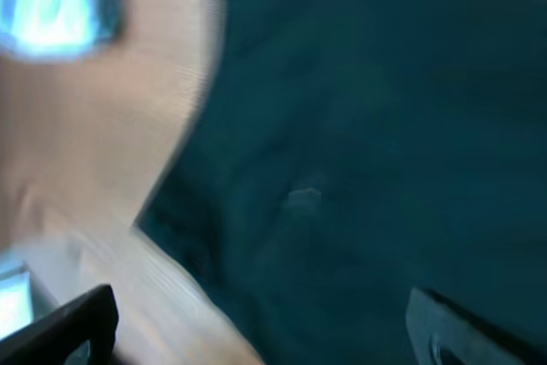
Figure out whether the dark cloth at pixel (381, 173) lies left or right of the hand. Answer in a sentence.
Horizontally, the dark cloth at pixel (381, 173) is offset from the gripper to the right.
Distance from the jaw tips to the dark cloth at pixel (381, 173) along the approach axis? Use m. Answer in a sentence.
Along the tool axis, the dark cloth at pixel (381, 173) sits beyond the tool tip by 0.095 m.
